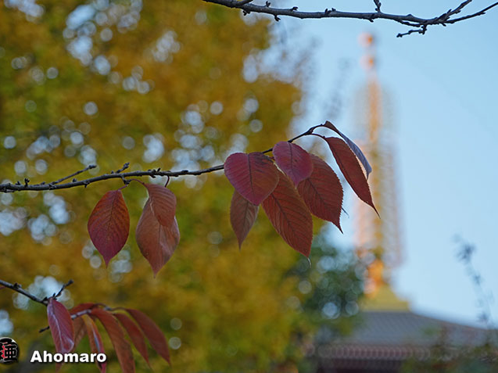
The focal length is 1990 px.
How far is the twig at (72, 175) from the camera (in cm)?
202.0
